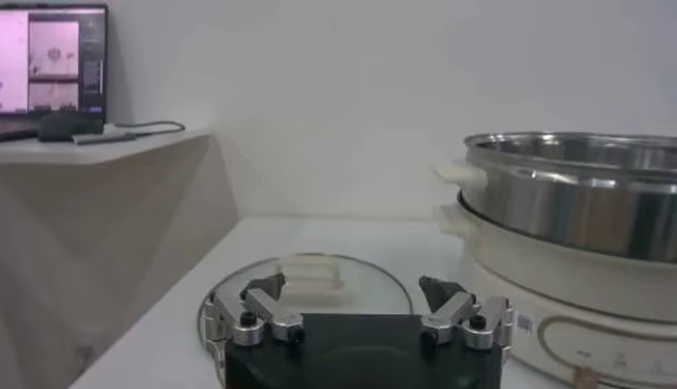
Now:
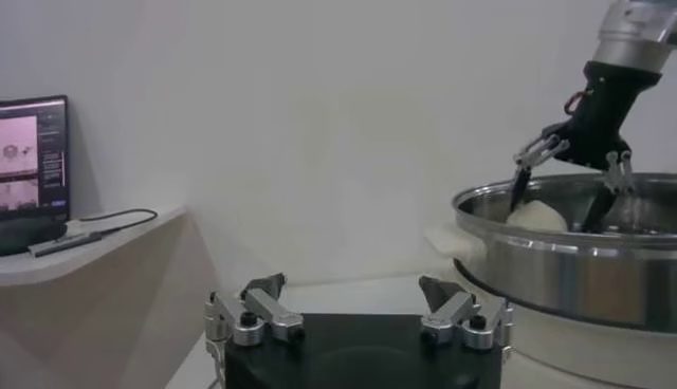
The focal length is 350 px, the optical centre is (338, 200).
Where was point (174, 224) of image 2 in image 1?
[199, 142]
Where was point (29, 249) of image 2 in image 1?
[72, 139]
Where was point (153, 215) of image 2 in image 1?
[181, 127]
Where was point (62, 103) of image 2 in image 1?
[103, 12]
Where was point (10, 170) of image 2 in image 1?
[53, 72]
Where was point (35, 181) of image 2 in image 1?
[75, 85]
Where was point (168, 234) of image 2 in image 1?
[194, 152]
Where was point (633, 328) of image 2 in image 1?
[615, 256]
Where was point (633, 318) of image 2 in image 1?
[618, 246]
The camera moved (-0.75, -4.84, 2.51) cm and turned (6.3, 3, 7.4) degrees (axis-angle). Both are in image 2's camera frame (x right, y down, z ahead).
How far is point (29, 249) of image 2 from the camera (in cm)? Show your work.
In image 1: (72, 139)
Lens distortion: small
With the camera's turn undone = (72, 139) rotated by (-6.3, -3, -7.4) degrees = (41, 213)
Parallax in y = 213 - 249 = -36 px
Pixels from centre = 213 - 200 = 13 px
Depth = (focal length · move down - pixels from centre · move ahead) / parallax = (350 · (-4.84) - 13 · 2.51) / (-36) = (-1694 - 32.63) / (-36) = -1726.63 / (-36) = 48.0 cm
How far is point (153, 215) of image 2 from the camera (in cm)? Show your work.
In image 1: (181, 127)
Lens distortion: small
With the camera's turn undone = (181, 127) rotated by (-6.3, -3, -7.4) degrees = (155, 187)
Parallax in y = 187 - 215 = -28 px
Pixels from centre = 187 - 200 = -13 px
Depth = (focal length · move down - pixels from centre · move ahead) / parallax = (350 · (-4.84) - (-13) · 2.51) / (-28) = (-1694 - (-32.63)) / (-28) = -1661.37 / (-28) = 59.3 cm
